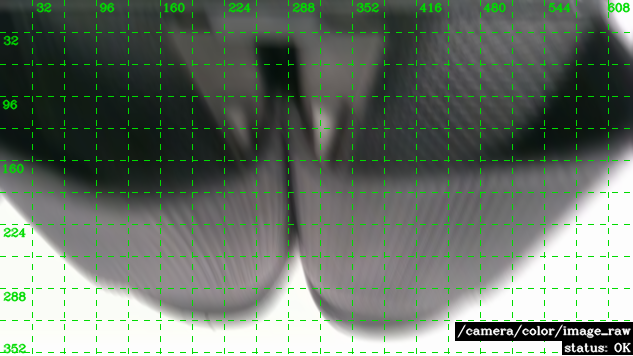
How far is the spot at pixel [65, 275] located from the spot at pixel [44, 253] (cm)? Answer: Roughly 1.8 cm in a straight line.
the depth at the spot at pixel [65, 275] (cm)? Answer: About 19.4 cm.
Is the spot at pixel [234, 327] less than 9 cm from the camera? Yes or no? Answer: no
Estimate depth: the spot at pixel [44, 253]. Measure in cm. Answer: The spot at pixel [44, 253] sits about 18.6 cm away.
